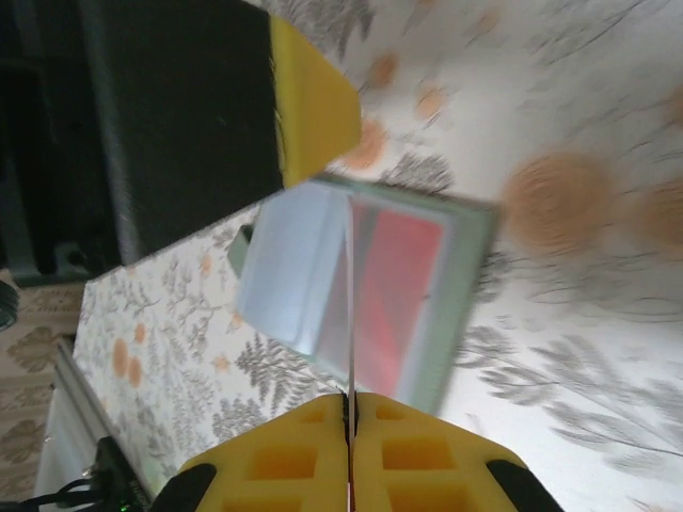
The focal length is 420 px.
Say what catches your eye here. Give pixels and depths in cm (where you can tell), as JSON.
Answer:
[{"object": "holder", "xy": [470, 289], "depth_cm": 17.8}, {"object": "thin credit card", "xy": [350, 320]}]

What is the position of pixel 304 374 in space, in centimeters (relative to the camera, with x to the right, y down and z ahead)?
(-2.3, 7.0, 24.5)

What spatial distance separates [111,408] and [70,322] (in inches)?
8.17

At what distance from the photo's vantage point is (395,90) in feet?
0.71

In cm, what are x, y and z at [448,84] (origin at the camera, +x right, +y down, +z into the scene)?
(4.9, -8.0, 19.4)

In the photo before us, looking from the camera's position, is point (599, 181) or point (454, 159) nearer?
point (599, 181)

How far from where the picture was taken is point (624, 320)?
0.464ft

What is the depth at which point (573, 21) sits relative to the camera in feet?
0.52

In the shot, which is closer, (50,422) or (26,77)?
(26,77)

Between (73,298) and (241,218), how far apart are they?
1.364ft

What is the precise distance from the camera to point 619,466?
0.14 meters

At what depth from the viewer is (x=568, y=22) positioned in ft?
0.53

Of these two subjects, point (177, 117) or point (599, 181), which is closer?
point (177, 117)

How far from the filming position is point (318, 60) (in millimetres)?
94

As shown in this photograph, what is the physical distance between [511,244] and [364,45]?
14.1cm

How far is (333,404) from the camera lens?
8.3cm

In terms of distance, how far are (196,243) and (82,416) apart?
1.050 feet

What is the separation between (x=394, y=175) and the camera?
0.695 feet
